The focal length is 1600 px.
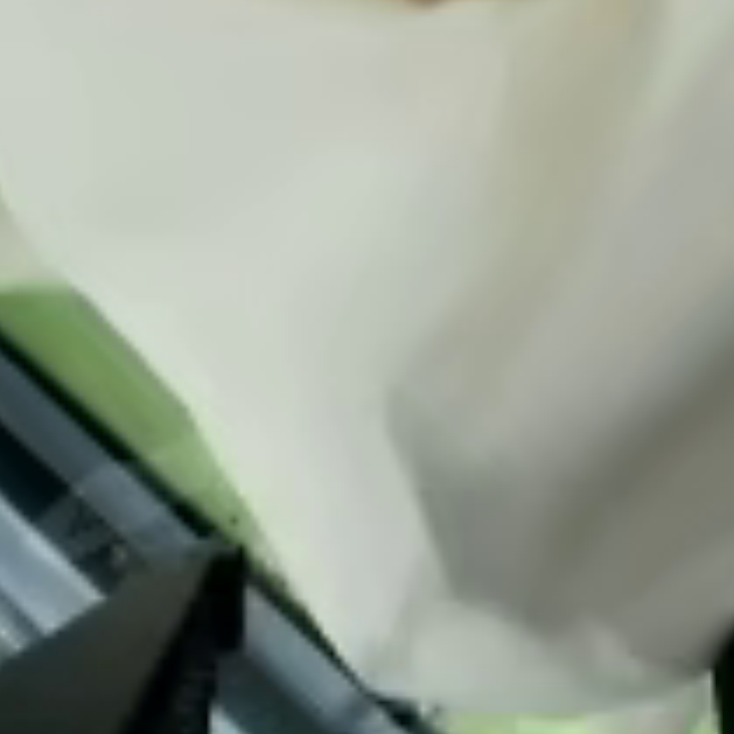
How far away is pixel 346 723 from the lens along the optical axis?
312 mm

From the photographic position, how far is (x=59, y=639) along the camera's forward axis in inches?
5.40

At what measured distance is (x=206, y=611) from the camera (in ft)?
0.490

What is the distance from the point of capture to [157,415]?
32.4 cm

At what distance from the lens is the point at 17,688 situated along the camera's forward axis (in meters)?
0.126

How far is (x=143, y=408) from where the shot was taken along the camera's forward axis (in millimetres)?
326

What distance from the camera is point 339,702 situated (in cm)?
31.1

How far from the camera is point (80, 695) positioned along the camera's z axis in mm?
125
